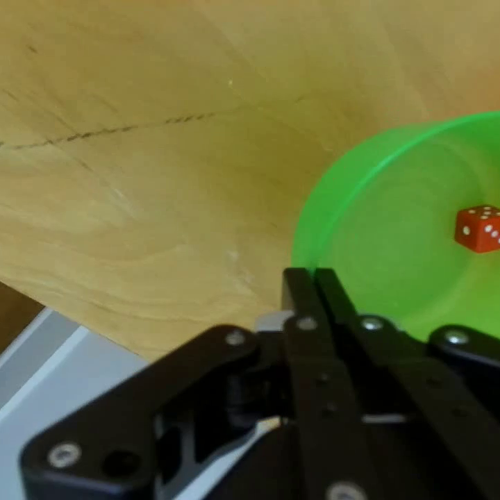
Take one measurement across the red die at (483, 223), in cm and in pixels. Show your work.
Physical size: about 2.1 cm
Edge pixels: (480, 252), (486, 205)
Size in the image = sqrt((486 - 480)^2 + (252 - 205)^2) = 47 px
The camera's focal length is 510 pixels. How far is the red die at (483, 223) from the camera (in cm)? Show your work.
Depth = focal length * physical size / size in the image = 510 * 2.1 / 47 = 22.8 cm
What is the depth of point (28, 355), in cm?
109.4
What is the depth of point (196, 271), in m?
0.255
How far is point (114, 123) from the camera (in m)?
0.209
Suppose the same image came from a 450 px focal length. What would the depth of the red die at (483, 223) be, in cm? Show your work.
Depth = focal length * physical size / size in the image = 450 * 2.1 / 47 = 20.1 cm
